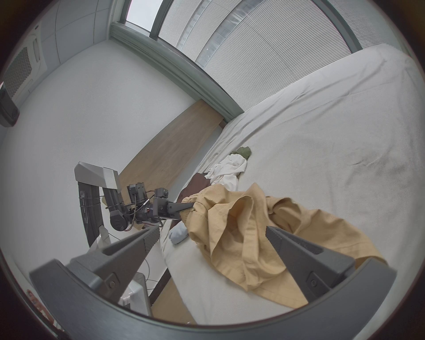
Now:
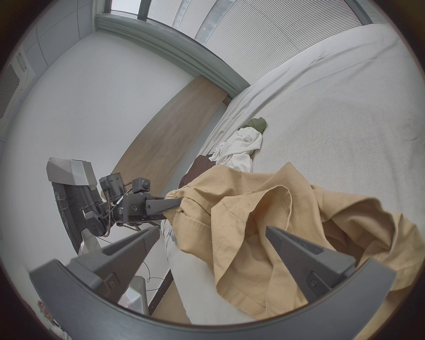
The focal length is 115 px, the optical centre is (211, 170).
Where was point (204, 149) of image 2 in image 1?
[200, 168]
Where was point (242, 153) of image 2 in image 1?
[231, 174]
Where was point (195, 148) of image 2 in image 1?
[191, 166]
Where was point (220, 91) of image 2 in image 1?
[217, 116]
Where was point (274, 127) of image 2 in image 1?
[256, 155]
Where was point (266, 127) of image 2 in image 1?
[250, 155]
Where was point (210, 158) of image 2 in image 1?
[205, 176]
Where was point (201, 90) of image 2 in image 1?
[201, 114]
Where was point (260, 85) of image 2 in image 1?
[251, 115]
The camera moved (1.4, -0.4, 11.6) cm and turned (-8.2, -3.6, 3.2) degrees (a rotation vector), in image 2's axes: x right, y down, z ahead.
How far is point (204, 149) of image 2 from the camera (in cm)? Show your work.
In image 1: (200, 168)
Lens distortion: small
Without the rotation = (200, 168) rotated by (8.2, 3.6, -3.2) degrees = (207, 152)
Shift in x = 207 - 204 = 3 px, too small to triangulate
Depth ~ 82.8 cm
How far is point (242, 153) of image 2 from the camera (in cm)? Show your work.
In image 1: (231, 174)
Lens distortion: small
Without the rotation = (231, 174) rotated by (8.2, 3.6, -3.2) degrees = (238, 156)
Shift in x = 238 - 242 = -4 px, too small to triangulate
Depth ~ 31.8 cm
